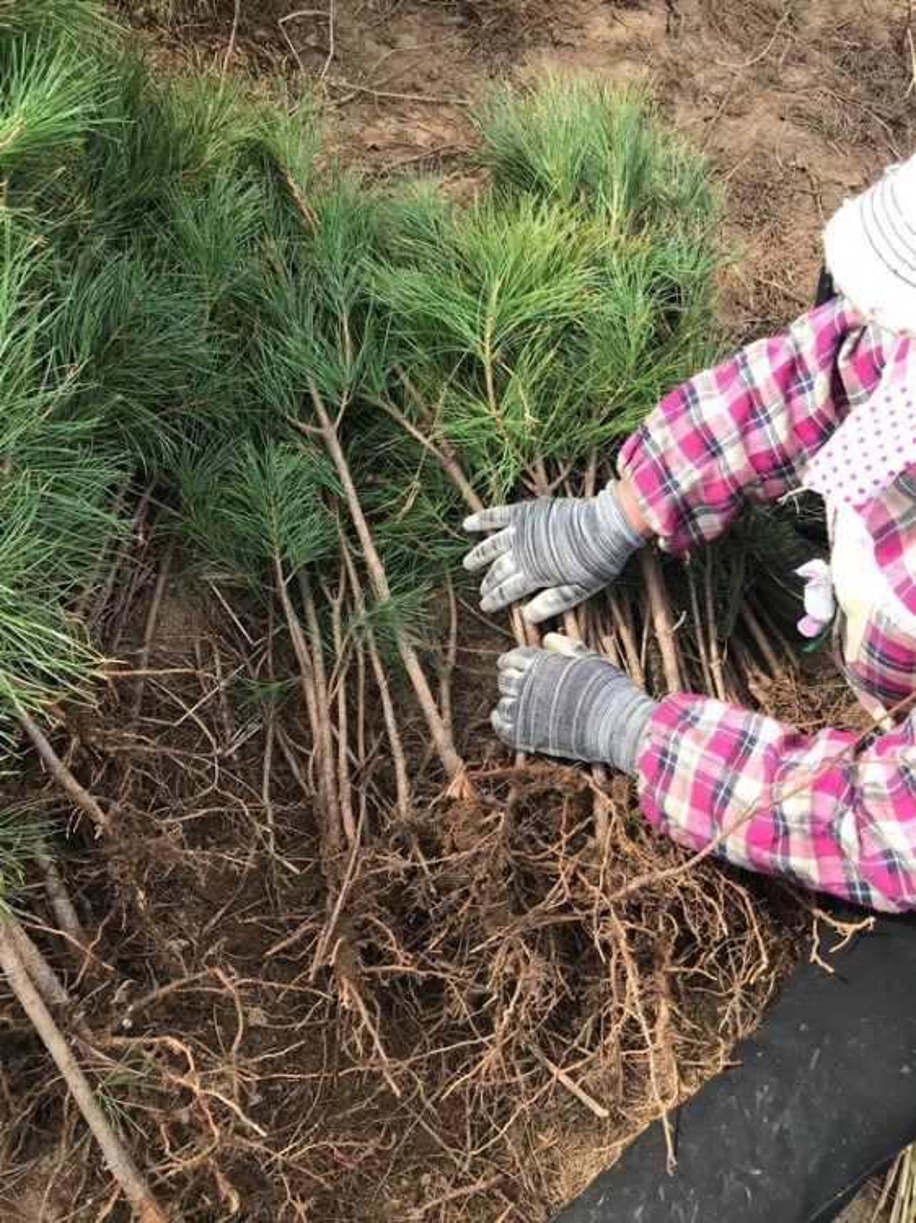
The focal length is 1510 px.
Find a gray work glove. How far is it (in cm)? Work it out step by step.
Location: (551, 550)
Edges: (466, 568), (634, 529)
Size in pixels = √((634 - 466)² + (568 - 529)²) = 172 px
Real size ≈ 18.9 cm
Depth = focal length · real size / size in pixels = 1510 · 18.9 / 172 = 165.9 cm
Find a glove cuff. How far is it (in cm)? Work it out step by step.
Location: (615, 525)
Edges: (605, 486), (621, 566)
Size in pixels = √((621 - 605)² + (566 - 486)²) = 82 px
Real size ≈ 8.9 cm
Depth = focal length · real size / size in pixels = 1510 · 8.9 / 82 = 163.9 cm
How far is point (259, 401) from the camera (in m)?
1.710
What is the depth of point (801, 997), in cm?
154.1
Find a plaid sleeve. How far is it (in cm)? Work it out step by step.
Location: (745, 428)
Edges: (644, 516), (859, 326)
Size in pixels = √((859 - 644)² + (516 - 326)²) = 287 px
Real size ≈ 30.2 cm
Depth = focal length · real size / size in pixels = 1510 · 30.2 / 287 = 158.9 cm
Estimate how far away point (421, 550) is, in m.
1.740
